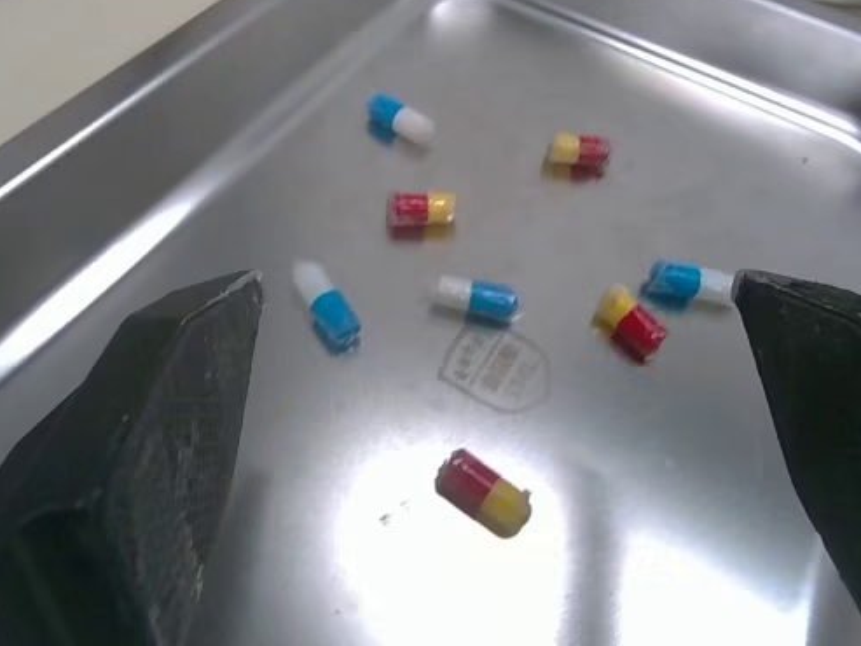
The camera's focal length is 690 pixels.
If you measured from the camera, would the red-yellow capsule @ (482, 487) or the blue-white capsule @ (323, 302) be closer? red-yellow capsule
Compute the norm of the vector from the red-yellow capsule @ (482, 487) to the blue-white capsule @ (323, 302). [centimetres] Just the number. 5.0
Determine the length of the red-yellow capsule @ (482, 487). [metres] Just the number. 0.018
